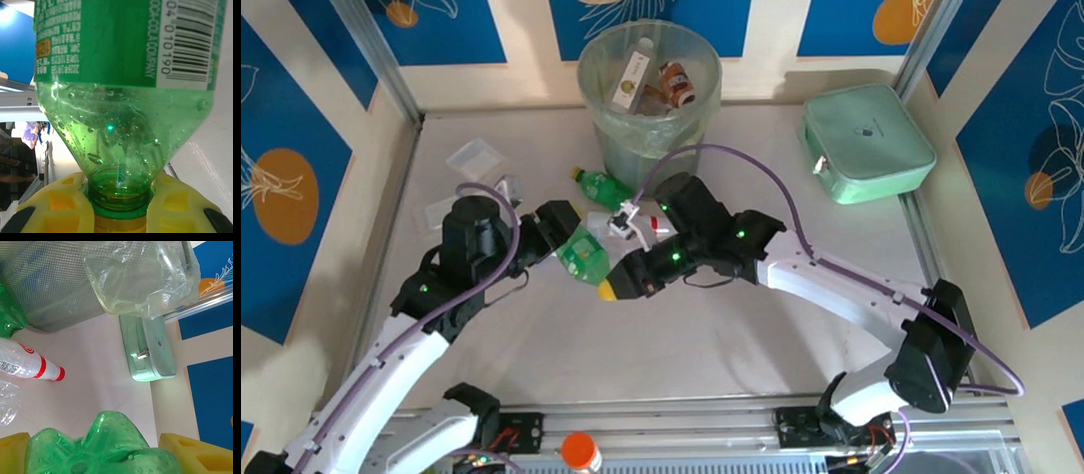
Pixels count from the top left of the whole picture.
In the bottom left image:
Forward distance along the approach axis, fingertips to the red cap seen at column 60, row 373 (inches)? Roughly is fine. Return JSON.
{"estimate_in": 11}
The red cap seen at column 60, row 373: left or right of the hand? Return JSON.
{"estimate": "left"}
